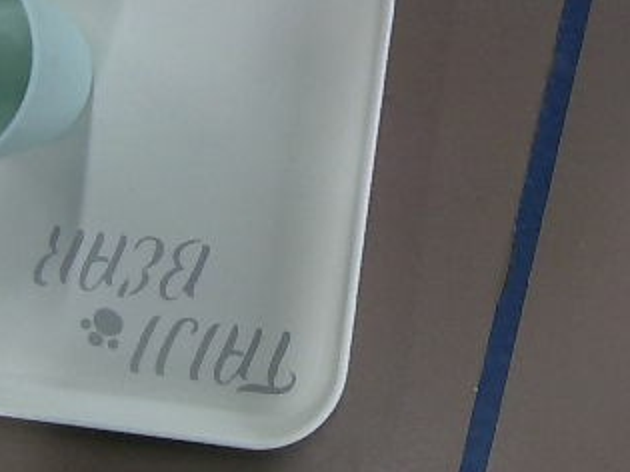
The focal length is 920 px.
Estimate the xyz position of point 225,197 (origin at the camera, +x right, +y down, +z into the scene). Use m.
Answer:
(-0.034, -0.015, 0.357)

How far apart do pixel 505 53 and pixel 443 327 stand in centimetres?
10.8

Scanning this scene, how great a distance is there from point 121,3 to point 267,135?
7.5cm

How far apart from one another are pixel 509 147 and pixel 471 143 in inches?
0.57

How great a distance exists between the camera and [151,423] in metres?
0.364

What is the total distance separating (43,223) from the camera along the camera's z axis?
364 mm

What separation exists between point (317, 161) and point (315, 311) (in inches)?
2.26

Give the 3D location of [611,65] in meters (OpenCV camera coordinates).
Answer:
(0.112, -0.065, 0.341)

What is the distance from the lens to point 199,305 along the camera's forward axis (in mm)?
362

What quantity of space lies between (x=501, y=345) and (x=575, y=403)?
0.036 meters

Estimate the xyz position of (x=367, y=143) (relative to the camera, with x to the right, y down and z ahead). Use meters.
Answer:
(0.020, -0.035, 0.348)

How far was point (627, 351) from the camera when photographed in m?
0.352

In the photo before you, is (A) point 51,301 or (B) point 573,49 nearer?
(B) point 573,49

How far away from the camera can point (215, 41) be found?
35.1 centimetres

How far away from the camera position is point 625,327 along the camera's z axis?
351mm

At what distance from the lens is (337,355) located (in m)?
0.358

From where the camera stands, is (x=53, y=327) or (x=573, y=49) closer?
(x=573, y=49)

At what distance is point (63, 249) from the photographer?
0.364 m

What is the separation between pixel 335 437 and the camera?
36.3 centimetres

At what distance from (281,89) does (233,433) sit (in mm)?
132
